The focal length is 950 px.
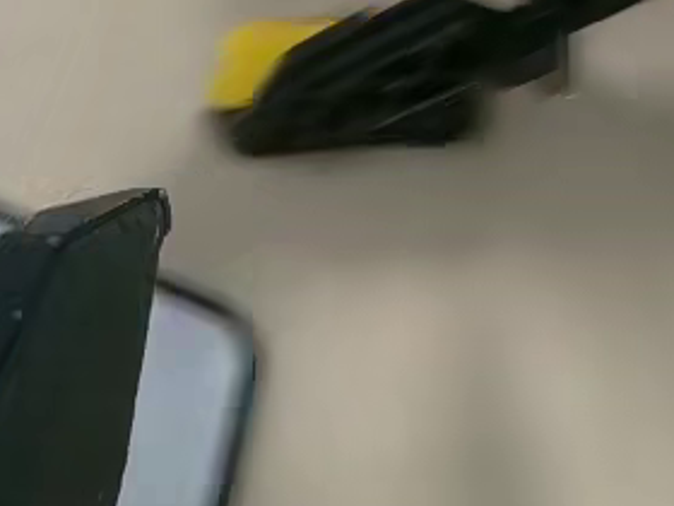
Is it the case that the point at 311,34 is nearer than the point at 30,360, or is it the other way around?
the point at 30,360

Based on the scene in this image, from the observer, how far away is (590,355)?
20.6 cm

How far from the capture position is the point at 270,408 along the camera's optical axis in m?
0.208

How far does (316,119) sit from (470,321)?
68 mm

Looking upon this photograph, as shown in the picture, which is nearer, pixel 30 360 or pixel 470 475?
pixel 30 360

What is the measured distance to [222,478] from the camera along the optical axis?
0.631 feet

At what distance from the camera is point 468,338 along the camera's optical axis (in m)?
0.213

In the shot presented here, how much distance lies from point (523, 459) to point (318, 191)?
3.52 inches

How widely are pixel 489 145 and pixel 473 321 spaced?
5.5 centimetres

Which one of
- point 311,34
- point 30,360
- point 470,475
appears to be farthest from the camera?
point 311,34

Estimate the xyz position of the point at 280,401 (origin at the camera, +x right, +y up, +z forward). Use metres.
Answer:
(-0.012, -0.031, 0.209)

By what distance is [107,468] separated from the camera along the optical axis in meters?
0.088

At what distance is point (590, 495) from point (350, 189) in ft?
0.324

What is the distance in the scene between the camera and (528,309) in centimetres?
21.5

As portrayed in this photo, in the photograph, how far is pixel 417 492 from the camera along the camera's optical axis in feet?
0.632

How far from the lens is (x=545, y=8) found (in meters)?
0.216

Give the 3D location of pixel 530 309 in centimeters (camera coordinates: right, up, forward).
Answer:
(4.4, -1.3, 21.5)

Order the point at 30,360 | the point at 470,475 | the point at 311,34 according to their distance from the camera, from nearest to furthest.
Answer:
the point at 30,360, the point at 470,475, the point at 311,34

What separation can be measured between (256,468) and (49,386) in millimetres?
130

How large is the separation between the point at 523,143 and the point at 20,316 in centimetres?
19.3

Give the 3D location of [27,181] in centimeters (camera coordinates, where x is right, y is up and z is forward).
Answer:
(-8.6, 2.0, 27.2)

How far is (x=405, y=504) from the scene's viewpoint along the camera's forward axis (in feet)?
0.629
